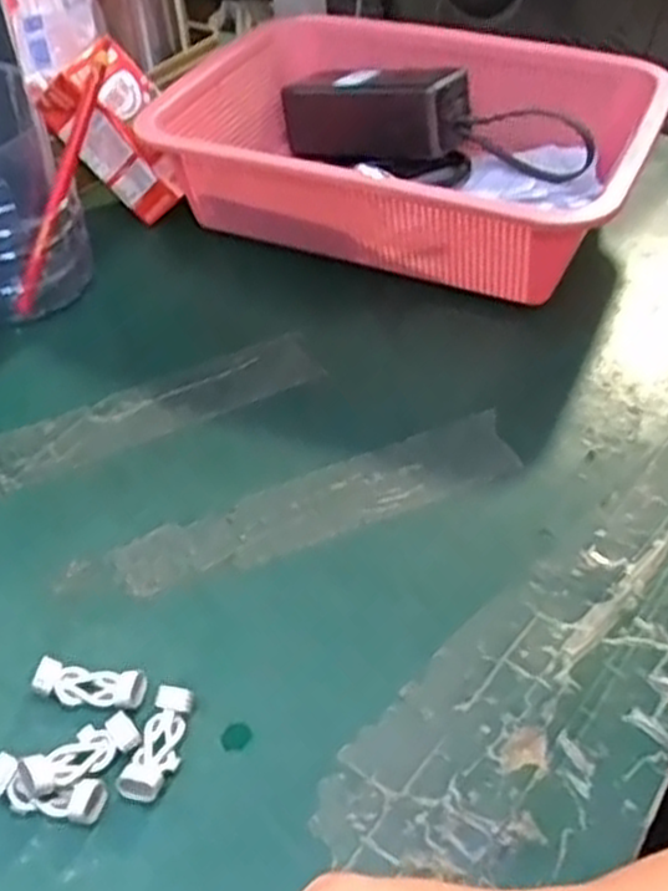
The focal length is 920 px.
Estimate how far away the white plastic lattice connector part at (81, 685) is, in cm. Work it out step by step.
Edge pixels: (32, 677), (144, 696)
Actual span ≈ 4.5 cm
Span in pixels = √((144 − 32)² + (696 − 677)²) = 114 px
Distance = focal length × actual span ÷ span in pixels = 920 × 4.5 ÷ 114 = 36.3 cm
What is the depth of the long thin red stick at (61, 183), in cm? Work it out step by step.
Edge pixels: (103, 51), (20, 317)
Actual span ≈ 16.3 cm
Span in pixels = √((103 − 20)² + (317 − 51)²) = 279 px
Distance = focal length × actual span ÷ span in pixels = 920 × 16.3 ÷ 279 = 53.7 cm
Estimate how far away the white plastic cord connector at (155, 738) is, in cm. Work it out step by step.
Edge pixels: (186, 688), (134, 802)
Actual span ≈ 4.7 cm
Span in pixels = √((186 − 134)² + (802 − 688)²) = 125 px
Distance = focal length × actual span ÷ span in pixels = 920 × 4.7 ÷ 125 = 34.6 cm
